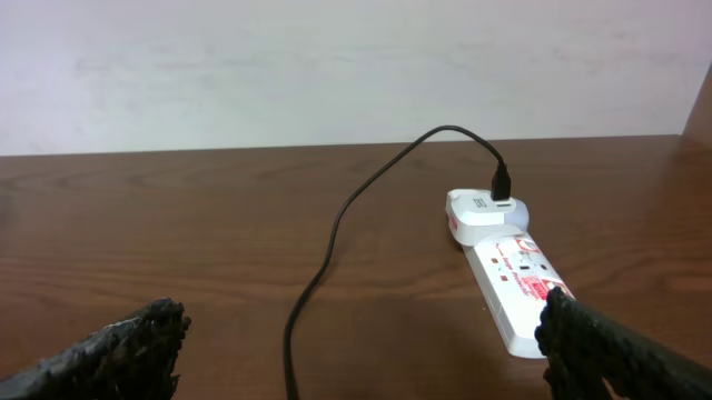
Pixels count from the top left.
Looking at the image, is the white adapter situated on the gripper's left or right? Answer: right
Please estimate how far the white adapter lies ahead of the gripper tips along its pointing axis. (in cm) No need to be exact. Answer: 18 cm
